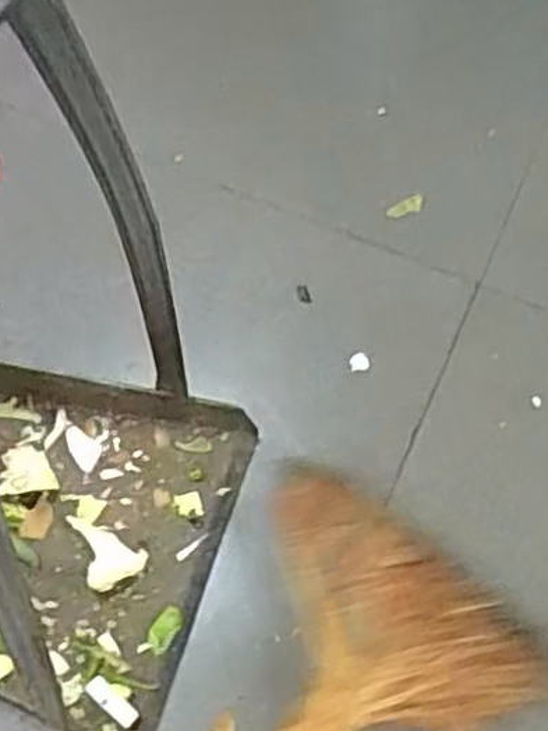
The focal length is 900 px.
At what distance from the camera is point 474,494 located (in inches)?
31.92

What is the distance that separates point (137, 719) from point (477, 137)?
0.686 m

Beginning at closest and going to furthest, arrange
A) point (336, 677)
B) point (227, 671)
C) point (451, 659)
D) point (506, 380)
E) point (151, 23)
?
1. point (336, 677)
2. point (451, 659)
3. point (227, 671)
4. point (506, 380)
5. point (151, 23)

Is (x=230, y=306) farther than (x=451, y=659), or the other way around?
(x=230, y=306)

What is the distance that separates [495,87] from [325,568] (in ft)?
1.995

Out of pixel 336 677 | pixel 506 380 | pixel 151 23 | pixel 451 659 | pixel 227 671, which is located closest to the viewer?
pixel 336 677

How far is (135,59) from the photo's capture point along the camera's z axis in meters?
1.249

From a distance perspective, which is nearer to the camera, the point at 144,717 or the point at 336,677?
the point at 336,677

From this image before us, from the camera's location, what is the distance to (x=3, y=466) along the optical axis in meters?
0.795

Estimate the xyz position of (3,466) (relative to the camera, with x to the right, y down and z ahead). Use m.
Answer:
(-0.233, 0.090, 0.795)

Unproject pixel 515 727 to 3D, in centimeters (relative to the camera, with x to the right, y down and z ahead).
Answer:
(20.4, 30.6, 72.0)

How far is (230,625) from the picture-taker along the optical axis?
0.756m

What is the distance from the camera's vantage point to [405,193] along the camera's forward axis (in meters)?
0.970

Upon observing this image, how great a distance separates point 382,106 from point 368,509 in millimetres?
479

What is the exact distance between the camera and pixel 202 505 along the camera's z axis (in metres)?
0.810

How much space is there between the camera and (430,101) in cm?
102.7

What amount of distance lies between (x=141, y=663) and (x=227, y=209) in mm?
460

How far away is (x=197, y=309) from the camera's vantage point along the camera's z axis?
34.80 inches

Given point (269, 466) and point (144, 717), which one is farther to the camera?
point (269, 466)

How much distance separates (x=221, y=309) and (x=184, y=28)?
50.7 centimetres

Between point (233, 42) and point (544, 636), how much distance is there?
0.848 m

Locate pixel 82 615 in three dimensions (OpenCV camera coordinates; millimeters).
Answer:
(-163, 214, 760)

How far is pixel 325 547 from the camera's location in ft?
2.289
